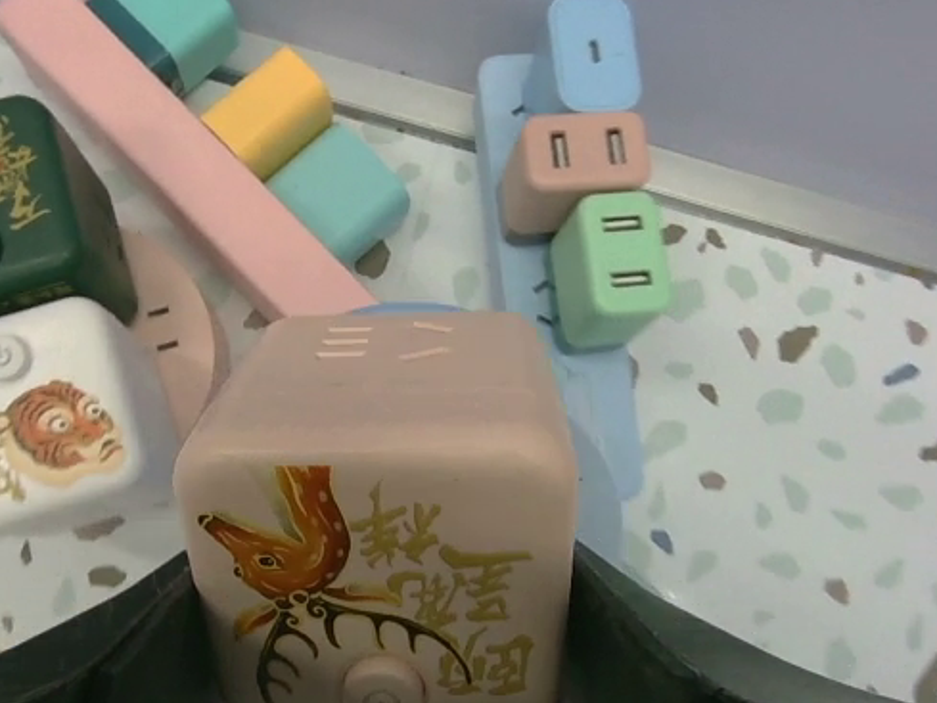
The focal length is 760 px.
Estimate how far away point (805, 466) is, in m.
0.304
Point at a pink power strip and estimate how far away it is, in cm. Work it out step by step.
Pixel: (161, 133)
Edge pixels: (151, 184), (207, 129)
Size in the image = sqrt((207 - 151)^2 + (184 - 129)^2) = 78 px
True size ≈ 2.7 cm
Distance = focal length * true size / size in the image = 760 * 2.7 / 78 = 26.3 cm
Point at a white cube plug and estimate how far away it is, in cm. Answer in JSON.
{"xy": [20, 420], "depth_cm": 20.1}
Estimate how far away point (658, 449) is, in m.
0.301
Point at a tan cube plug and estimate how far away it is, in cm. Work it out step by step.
Pixel: (376, 506)
Edge pixels: (182, 524), (575, 524)
Size in the image = 575 - 182 = 393 px
True size ≈ 5.3 cm
Distance = focal length * true size / size in the image = 760 * 5.3 / 393 = 10.2 cm
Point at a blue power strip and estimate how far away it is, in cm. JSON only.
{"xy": [593, 420], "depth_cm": 27.2}
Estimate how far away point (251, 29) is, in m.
0.310
